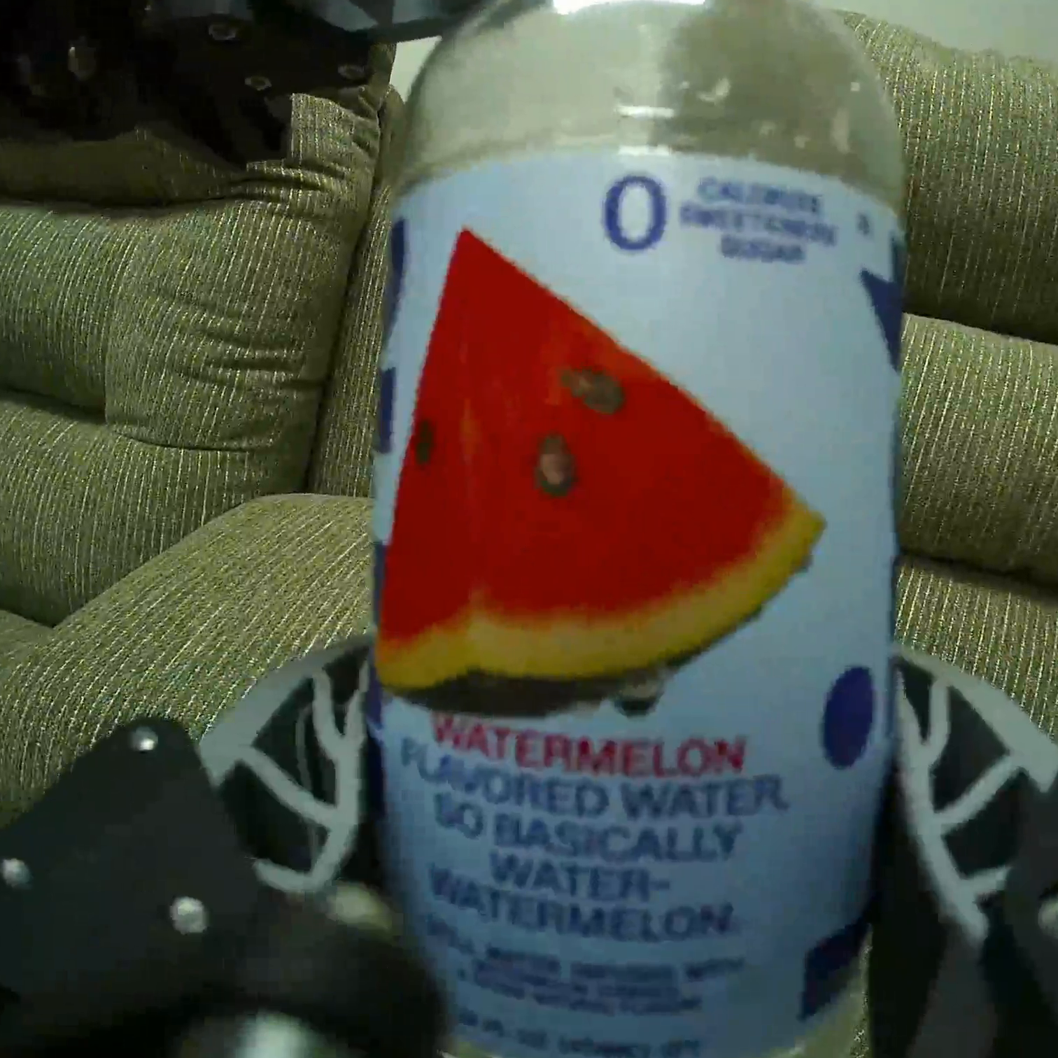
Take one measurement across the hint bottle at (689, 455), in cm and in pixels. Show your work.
Physical span ≈ 5.8 cm
Endpoints: (378, 448), (894, 460)
Span in pixels = √((894 - 378)² + (460 - 448)²) = 516 px
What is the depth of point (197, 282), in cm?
56.0
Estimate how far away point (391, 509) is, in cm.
7.3
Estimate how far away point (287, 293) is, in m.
0.594
